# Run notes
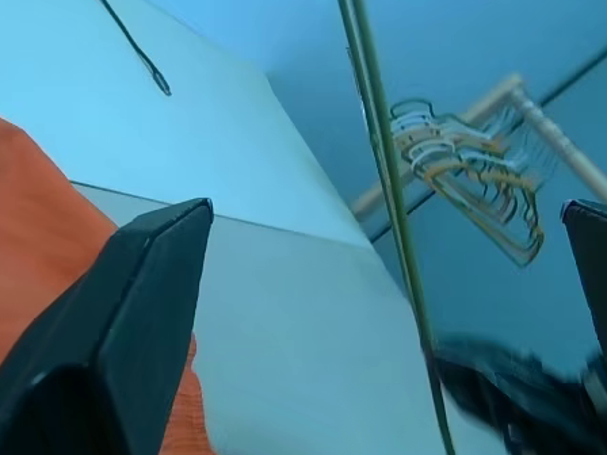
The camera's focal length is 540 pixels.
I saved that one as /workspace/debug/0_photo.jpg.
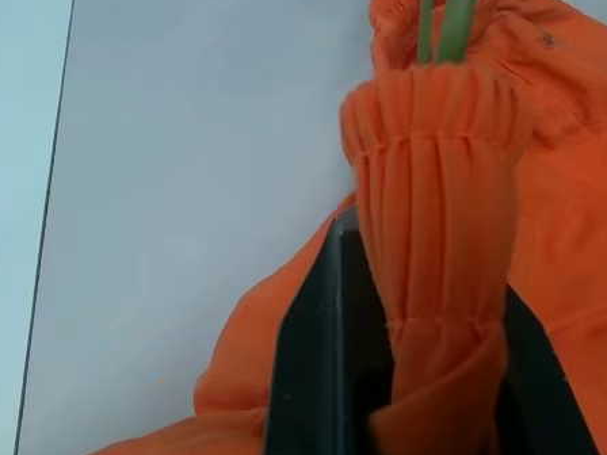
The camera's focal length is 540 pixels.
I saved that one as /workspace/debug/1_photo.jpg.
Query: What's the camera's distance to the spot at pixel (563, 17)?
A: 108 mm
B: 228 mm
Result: B
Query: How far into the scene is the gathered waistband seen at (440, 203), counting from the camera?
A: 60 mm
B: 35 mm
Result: A
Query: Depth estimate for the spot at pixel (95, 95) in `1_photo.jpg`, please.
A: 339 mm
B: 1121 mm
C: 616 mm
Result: A
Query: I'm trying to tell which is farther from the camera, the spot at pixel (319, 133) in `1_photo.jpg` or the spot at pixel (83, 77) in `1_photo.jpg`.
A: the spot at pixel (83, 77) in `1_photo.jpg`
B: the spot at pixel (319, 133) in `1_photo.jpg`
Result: A
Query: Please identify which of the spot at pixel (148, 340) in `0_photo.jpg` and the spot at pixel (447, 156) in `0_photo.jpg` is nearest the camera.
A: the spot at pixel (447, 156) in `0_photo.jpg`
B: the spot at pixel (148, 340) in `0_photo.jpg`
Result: B
